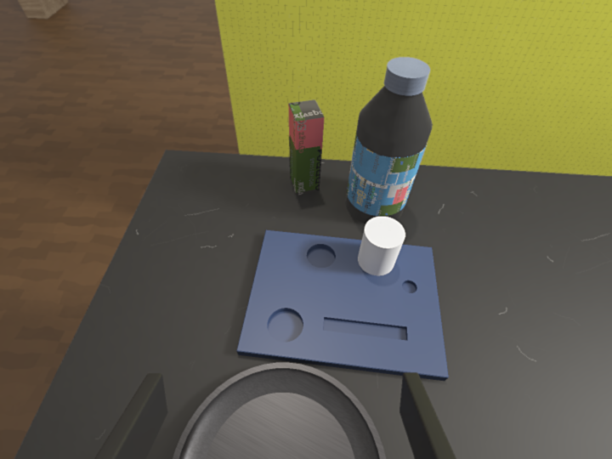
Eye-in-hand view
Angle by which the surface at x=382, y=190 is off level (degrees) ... 90 degrees
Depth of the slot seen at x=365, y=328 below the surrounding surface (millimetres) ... 4 mm
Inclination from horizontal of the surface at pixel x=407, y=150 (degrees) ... 90 degrees
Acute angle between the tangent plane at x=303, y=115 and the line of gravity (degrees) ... 88 degrees
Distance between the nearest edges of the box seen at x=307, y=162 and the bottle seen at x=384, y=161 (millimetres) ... 29 mm
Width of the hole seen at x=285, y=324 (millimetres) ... 28 mm
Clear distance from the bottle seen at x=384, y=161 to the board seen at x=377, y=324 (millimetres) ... 25 mm
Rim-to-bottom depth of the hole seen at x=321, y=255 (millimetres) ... 7 mm
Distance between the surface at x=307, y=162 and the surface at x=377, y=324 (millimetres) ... 160 mm
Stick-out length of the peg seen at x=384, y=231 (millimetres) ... 40 mm
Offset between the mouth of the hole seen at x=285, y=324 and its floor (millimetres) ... 6 mm
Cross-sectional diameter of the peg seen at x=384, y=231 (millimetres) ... 31 mm
